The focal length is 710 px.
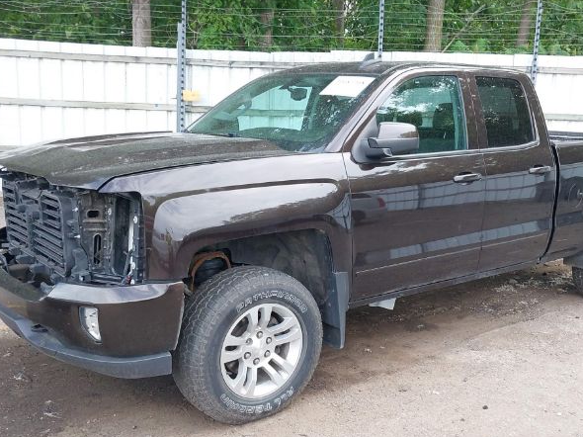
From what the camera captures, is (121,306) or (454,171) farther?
(454,171)

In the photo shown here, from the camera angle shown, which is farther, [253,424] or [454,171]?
[454,171]

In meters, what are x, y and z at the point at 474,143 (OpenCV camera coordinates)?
(1.26, -0.51, 4.82)

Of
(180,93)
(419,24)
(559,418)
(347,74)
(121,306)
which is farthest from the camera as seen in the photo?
(419,24)

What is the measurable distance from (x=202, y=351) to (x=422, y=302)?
3.08 m

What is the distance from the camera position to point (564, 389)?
14.2ft

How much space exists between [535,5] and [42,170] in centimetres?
1629

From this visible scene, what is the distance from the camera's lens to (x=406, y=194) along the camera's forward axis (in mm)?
4364

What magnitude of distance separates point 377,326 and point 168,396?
1.94 m

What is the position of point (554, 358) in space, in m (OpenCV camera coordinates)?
(1.86, 0.99, 4.86)

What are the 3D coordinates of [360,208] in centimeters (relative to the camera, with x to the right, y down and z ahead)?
(40, -6, 415)

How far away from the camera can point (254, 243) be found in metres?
4.11

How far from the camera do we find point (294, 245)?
415 centimetres

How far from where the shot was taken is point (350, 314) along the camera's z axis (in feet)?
19.2

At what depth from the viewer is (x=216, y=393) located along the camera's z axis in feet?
12.0

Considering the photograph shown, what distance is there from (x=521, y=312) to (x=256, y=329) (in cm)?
302

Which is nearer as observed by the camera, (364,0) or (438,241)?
(438,241)

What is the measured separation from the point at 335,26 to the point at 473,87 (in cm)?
1206

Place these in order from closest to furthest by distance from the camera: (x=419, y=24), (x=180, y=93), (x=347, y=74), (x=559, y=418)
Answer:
(x=559, y=418), (x=347, y=74), (x=180, y=93), (x=419, y=24)

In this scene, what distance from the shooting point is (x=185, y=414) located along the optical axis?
402cm

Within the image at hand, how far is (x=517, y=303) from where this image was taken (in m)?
6.18

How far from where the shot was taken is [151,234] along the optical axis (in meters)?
3.39

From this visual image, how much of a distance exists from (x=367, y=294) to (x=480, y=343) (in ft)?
4.28
